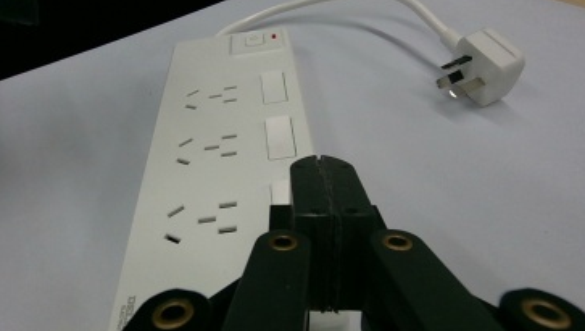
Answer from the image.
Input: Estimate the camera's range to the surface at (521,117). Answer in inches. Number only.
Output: 8.1
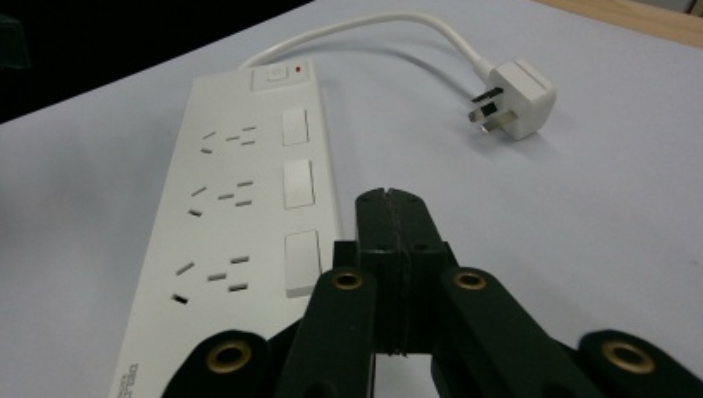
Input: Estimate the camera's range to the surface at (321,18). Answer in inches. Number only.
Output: 13.9
